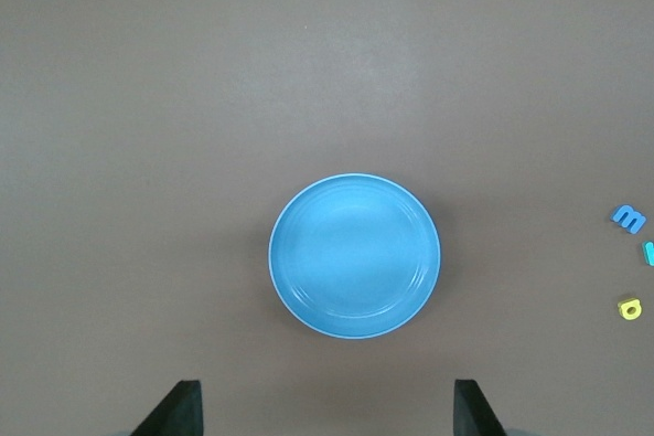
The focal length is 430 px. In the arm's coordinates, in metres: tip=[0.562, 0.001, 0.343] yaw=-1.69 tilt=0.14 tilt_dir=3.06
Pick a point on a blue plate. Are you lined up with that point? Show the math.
Blue plate: at (356, 250)
Going straight down, the gripper lands at: (345, 213)
Gap right in the picture ≈ 0.012 m
Gap up in the picture ≈ -0.044 m
Picture right, in the arm's axes = (cos(yaw), sin(yaw)) = (cos(-1.69), sin(-1.69)) = (-0.119, -0.993)
Picture up, in the arm's axes = (-sin(yaw), cos(yaw)) = (0.993, -0.119)
Move = gap right × picture right + gap up × picture up = 0.012 × (-0.119, -0.993) + (-0.044) × (0.993, -0.119) = (-0.045, -0.007) m
Target = tip + move = (0.562, 0.001) + (-0.045, -0.007) = (0.517, -0.006) m
Distance to move = √((-0.045)² + (-0.007)²) = 0.046 m
Lined up (within 0.02 m)? 0.046 ≥ 0.02, so no
